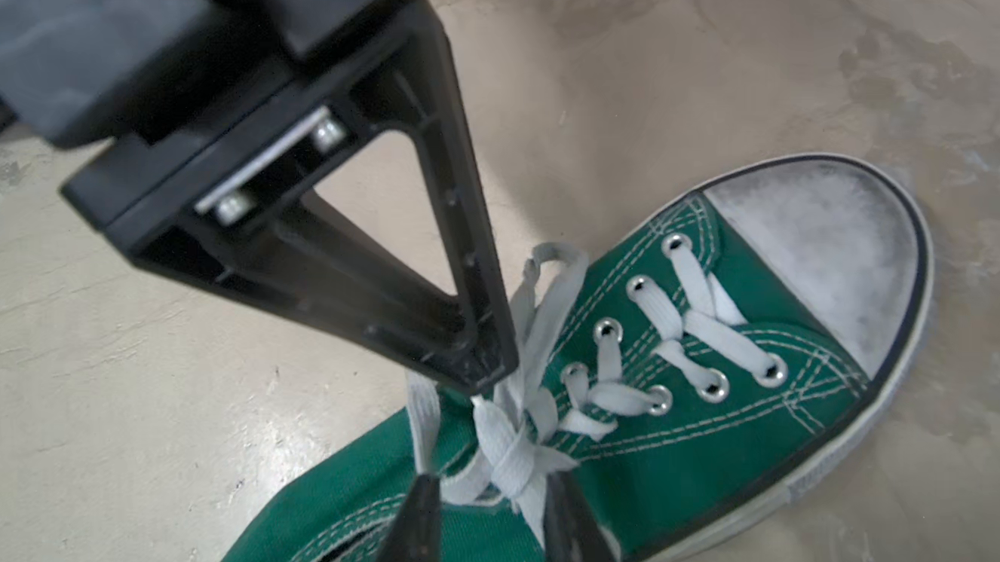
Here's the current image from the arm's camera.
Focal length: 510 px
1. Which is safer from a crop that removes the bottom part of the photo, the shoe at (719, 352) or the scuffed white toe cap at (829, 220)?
the scuffed white toe cap
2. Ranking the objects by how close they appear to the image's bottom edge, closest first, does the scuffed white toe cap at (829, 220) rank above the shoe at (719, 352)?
no
